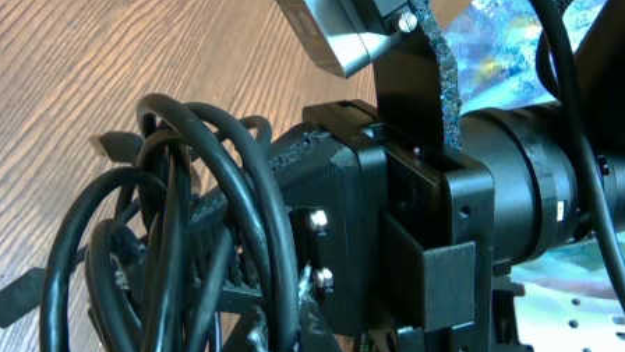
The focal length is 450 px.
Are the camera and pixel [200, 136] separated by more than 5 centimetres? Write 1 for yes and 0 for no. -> 1
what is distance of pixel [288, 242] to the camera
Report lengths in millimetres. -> Depth: 91 millimetres.
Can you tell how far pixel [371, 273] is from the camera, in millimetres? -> Maybe 148 millimetres.
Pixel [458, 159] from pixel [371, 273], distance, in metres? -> That's roughly 0.046 metres.
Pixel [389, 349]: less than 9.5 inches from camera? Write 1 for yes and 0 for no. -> 1
